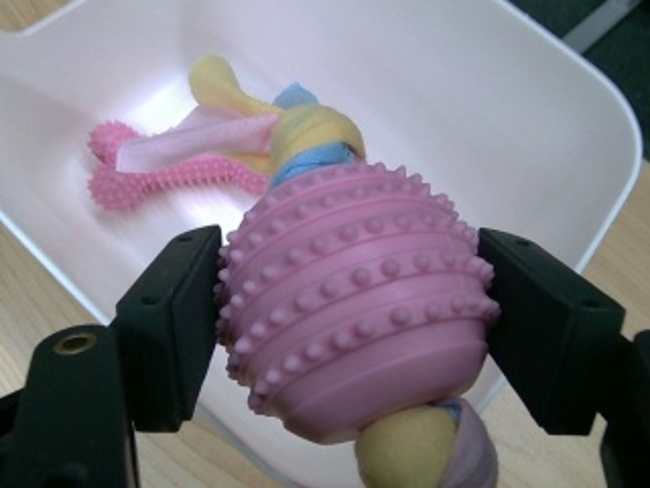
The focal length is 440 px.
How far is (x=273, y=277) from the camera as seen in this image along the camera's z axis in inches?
3.05

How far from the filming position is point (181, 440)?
0.242 metres

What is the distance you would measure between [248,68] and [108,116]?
10.1cm

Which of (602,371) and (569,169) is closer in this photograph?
(602,371)

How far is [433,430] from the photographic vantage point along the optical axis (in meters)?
0.072

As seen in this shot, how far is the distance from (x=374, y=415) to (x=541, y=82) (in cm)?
16.7

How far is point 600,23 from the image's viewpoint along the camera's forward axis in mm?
1286

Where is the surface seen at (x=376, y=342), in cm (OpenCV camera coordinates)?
(0.8, 1.6, 7.2)

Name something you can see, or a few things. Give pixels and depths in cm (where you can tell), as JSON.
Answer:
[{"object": "pink spiky bone toy", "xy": [171, 175]}, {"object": "pink studded ball toy", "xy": [354, 299], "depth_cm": 7.3}, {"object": "pastel rope", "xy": [309, 139]}]

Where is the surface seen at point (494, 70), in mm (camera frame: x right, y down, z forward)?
(74, -76, 195)

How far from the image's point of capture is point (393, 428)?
7.3 centimetres

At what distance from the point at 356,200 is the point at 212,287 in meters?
0.035

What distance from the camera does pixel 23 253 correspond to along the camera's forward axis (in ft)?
0.869

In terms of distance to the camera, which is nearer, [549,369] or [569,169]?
[549,369]

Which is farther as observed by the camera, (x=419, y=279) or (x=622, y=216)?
(x=622, y=216)

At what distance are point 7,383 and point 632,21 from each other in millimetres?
1749

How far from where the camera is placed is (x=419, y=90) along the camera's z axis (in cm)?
23.1

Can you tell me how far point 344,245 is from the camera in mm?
76
